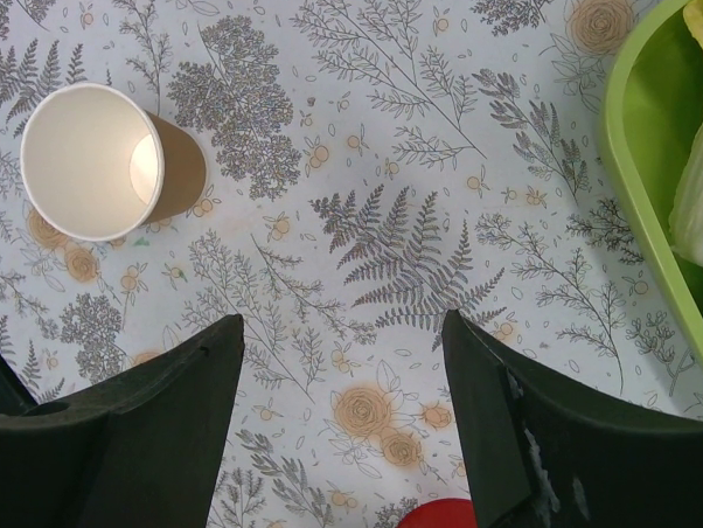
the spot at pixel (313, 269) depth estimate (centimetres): 34.1
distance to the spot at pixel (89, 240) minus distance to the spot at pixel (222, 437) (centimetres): 13.6
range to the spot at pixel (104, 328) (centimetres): 37.0
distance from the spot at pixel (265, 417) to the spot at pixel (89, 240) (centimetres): 18.9
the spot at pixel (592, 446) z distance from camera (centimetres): 5.9
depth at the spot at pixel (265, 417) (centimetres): 36.2
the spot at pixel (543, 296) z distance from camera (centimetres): 32.2
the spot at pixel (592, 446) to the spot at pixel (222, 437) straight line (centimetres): 9.6
